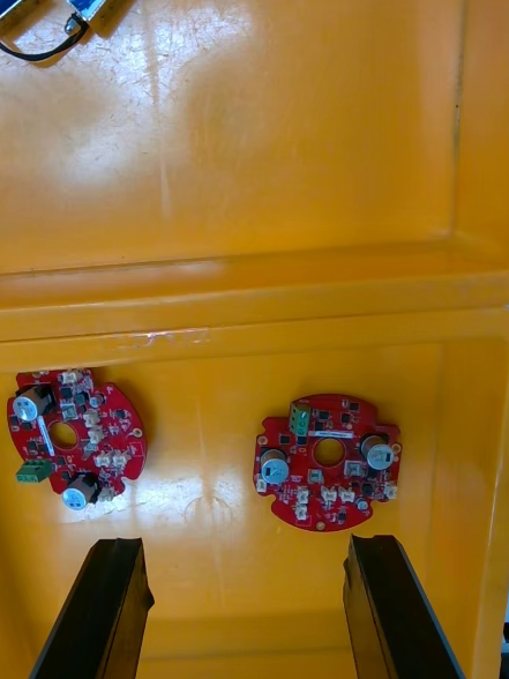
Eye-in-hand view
[request] Which of these is closer to the viewer: the surface at (140,480) or the yellow bin at (469,441)?
[reply] The yellow bin at (469,441) is nearer.
[request] The surface at (246,137) and the surface at (442,430): how much farther off is the second one?
[reply] Around 4.9 centimetres, I think.
[request] is the surface at (100,428) behind the surface at (297,552) depth-wise
[reply] no
